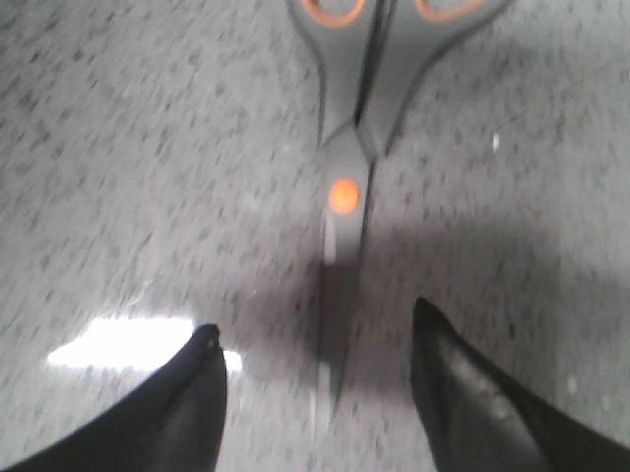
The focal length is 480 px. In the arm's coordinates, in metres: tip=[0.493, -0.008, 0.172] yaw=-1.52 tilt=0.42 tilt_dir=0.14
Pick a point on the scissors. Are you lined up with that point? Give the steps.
Scissors: pixel (375, 48)
Where the gripper would land: (329, 326)
Gap right in the picture ≈ 0.018 m
Gap up in the picture ≈ 0.093 m
Picture right, in the arm's axes = (cos(yaw), sin(yaw)) = (cos(-1.52), sin(-1.52)) = (0.051, -0.999)
Picture up, in the arm's axes = (-sin(yaw), cos(yaw)) = (0.999, 0.051)
Move = gap right × picture right + gap up × picture up = 0.018 × (0.051, -0.999) + 0.093 × (0.999, 0.051) = (0.094, -0.013) m
Goal = tip + move = (0.493, -0.008) + (0.094, -0.013) = (0.587, -0.021) m
Distance to move = √(0.094² + (-0.013)²) = 0.095 m
Lined up (within 0.02 m)? 0.095 ≥ 0.02, so no
